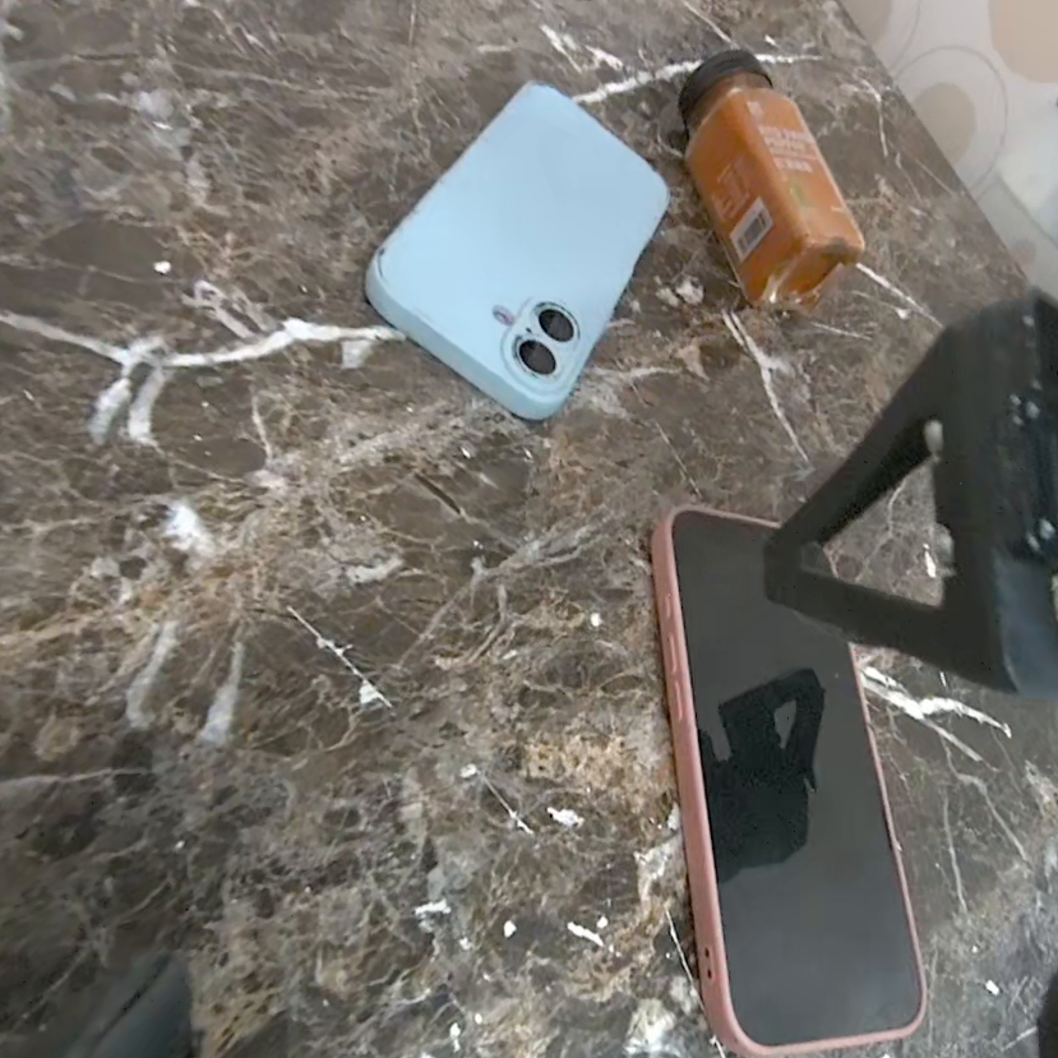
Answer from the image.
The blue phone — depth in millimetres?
305 mm or so.

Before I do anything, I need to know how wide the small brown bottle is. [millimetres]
About 54 mm.

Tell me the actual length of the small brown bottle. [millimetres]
It measures roughly 96 mm.

